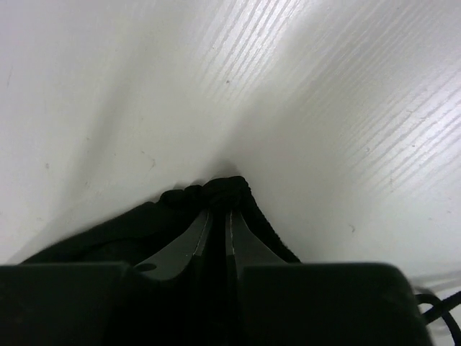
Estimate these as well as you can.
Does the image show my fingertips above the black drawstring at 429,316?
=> Yes
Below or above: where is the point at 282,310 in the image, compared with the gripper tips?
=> Below
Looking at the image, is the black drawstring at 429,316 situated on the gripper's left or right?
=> Right!
